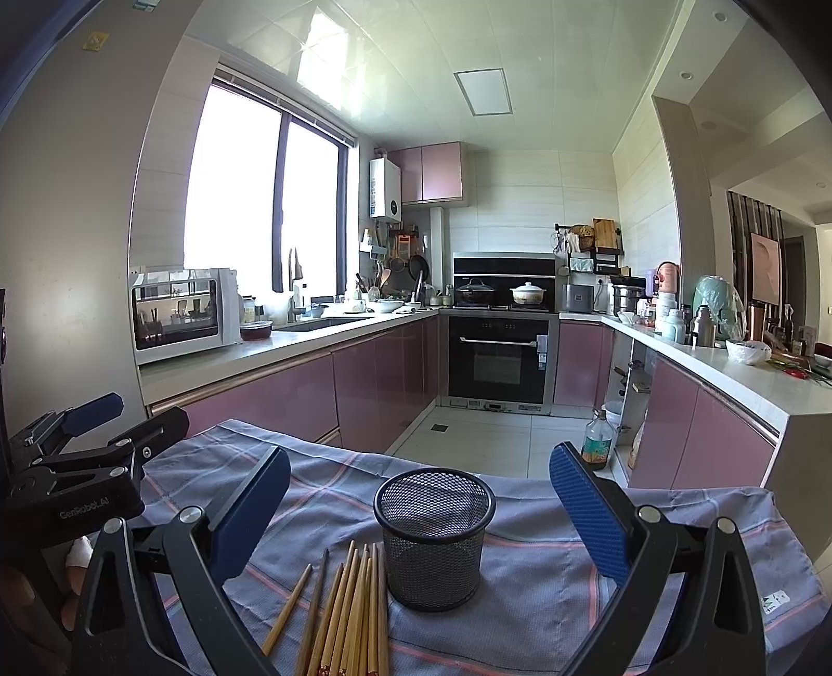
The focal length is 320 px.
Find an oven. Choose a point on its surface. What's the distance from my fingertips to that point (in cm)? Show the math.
Where the fingertips would meet: at (420, 447), depth: about 12.9 cm
Oven: at (498, 355), depth: about 234.2 cm
Forward = object depth - fingertip depth = 234.2 - 12.9 = 221.3 cm
Right of the fingertips: about 60.0 cm
Down from the fingertips: about -7.0 cm
Distance = sqrt(forward^2 + right^2 + down^2) = sqrt(221.3^2 + 60.0^2 + (-7.0)^2) = 229.4 cm
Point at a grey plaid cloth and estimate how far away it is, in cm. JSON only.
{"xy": [541, 595], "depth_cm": 20.3}
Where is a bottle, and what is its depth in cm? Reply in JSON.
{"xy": [599, 432], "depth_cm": 150.0}
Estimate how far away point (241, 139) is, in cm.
123.4
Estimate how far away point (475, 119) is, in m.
1.89
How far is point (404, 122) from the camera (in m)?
1.97
